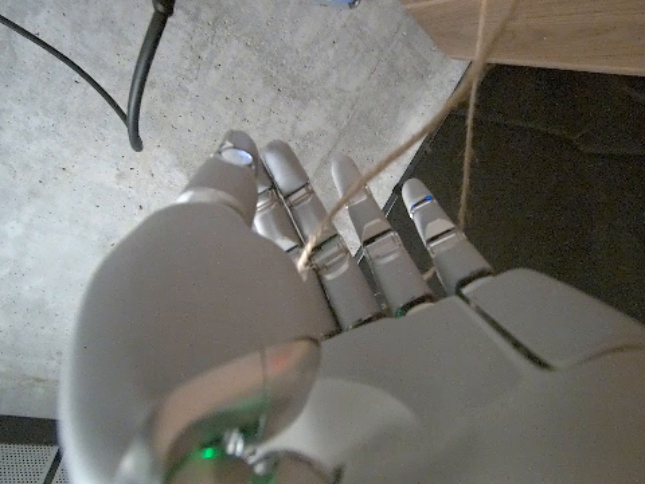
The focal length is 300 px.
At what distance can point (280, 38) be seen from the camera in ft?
2.278

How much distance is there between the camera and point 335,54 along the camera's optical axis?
736 millimetres

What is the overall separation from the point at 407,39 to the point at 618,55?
1.521ft

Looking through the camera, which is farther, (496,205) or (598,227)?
(496,205)

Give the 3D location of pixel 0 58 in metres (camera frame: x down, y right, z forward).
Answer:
(-0.320, -0.612, 0.598)

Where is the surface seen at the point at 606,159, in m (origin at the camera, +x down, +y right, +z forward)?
(-0.109, 0.409, 0.422)

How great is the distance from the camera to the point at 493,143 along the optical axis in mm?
614

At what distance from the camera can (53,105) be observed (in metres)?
0.650

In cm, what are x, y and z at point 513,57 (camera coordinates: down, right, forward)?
(-33.4, 37.8, 58.7)

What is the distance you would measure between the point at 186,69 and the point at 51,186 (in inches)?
15.90

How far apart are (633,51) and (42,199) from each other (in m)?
1.131

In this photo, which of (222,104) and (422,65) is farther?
(422,65)

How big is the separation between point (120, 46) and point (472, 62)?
2.603ft

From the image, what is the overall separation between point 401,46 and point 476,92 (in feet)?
0.709

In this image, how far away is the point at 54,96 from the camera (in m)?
0.643

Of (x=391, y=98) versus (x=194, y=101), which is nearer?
(x=194, y=101)

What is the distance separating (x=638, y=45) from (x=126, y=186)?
97.2cm

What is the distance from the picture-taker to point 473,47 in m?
0.664

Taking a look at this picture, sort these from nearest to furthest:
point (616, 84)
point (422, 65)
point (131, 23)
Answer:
point (616, 84) → point (131, 23) → point (422, 65)

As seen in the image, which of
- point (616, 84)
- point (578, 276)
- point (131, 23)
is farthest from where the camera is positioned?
point (131, 23)

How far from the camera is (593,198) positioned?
41.6 cm

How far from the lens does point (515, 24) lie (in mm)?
506

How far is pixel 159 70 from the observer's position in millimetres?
668
